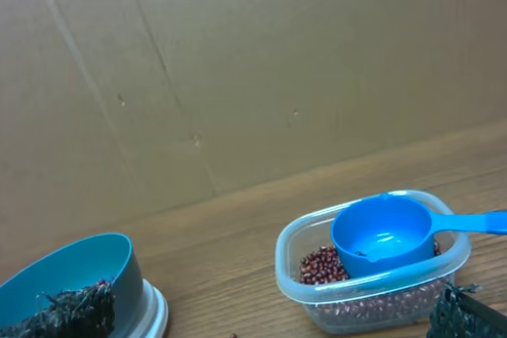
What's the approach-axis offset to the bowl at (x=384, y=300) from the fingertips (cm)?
12.5 centimetres.
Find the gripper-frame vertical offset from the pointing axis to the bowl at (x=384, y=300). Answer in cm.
11.9 centimetres down.
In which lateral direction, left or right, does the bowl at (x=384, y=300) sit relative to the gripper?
Right.
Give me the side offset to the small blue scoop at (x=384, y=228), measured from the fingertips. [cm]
10.7 centimetres to the right.
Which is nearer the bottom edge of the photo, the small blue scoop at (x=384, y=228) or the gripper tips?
The gripper tips.
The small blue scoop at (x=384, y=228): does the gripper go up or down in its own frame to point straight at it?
Down.
